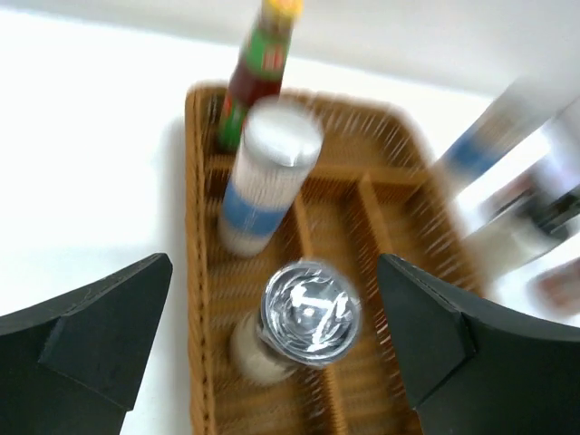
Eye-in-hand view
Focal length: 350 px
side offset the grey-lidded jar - 2.1 centimetres right
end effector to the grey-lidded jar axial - 1.0 centimetres
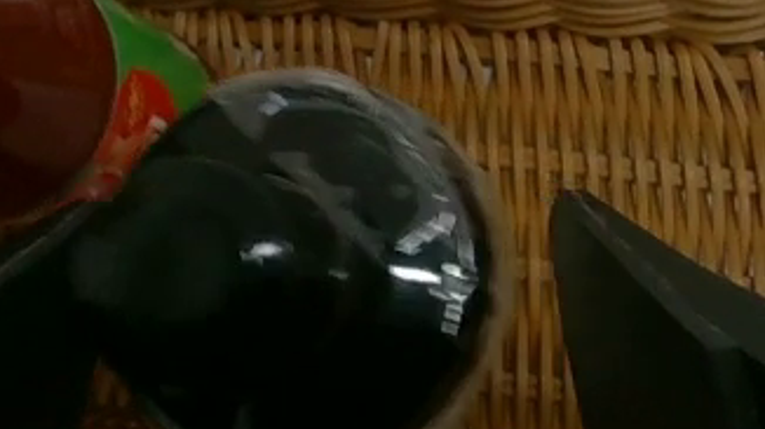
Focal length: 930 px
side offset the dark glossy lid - 0.3 centimetres left
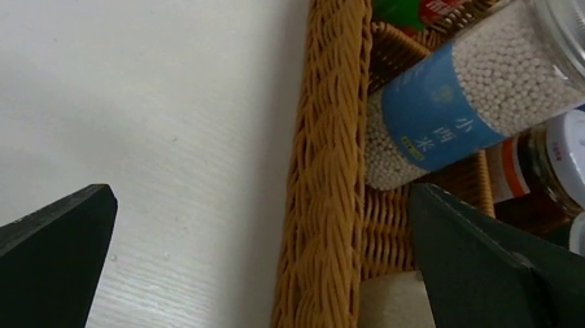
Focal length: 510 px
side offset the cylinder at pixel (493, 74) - 10.6 centimetres right
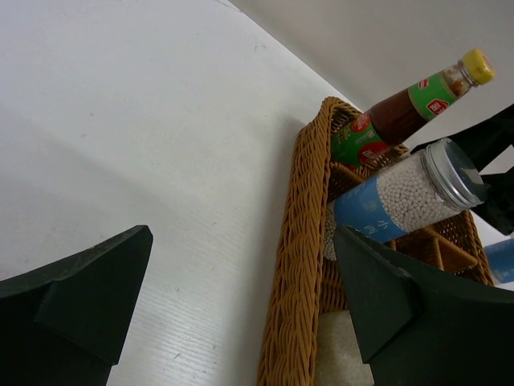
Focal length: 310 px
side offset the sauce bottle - 16.0 centimetres right
